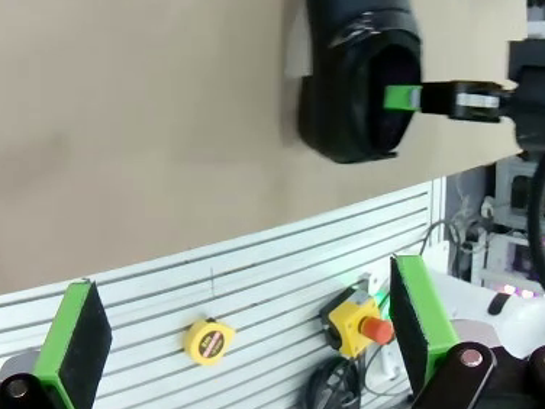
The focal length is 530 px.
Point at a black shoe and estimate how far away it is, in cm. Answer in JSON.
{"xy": [361, 22], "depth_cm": 43.5}
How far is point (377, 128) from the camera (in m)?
0.469
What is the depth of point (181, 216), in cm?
46.7
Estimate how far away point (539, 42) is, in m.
0.366
